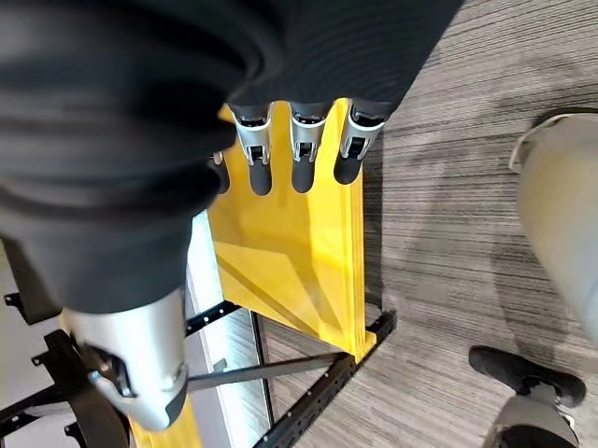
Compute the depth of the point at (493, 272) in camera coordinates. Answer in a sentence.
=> It's roughly 54.9 cm from the lens.
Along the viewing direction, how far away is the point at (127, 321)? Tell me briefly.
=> Maybe 7.0 cm.
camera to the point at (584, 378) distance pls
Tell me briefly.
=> 49.5 cm, roughly.
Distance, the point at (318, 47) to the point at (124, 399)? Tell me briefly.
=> Best guess: 10.3 cm.
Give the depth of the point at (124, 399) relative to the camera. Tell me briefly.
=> Close to 8.3 cm.
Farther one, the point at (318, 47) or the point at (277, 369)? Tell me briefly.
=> Farther: the point at (277, 369)
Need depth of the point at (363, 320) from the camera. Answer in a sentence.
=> It's roughly 56.4 cm from the lens.
